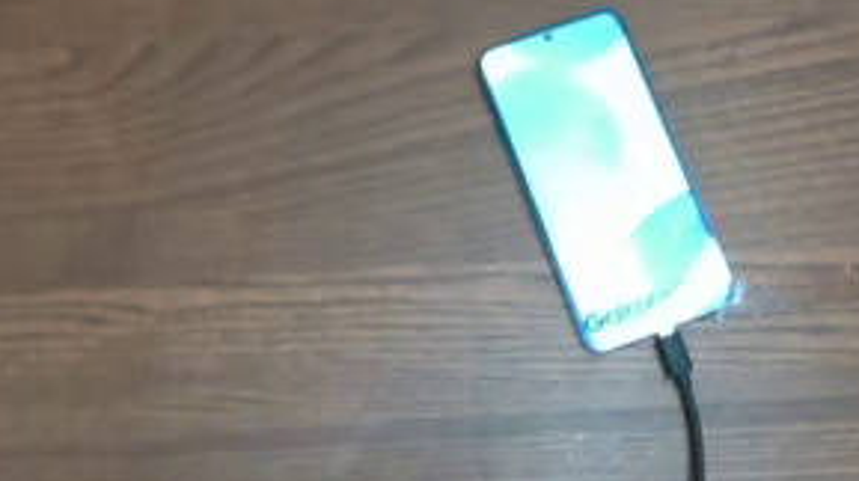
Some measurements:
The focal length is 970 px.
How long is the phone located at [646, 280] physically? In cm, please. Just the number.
15.7
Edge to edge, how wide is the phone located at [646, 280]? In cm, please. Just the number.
7.4
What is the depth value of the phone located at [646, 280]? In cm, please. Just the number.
45.0
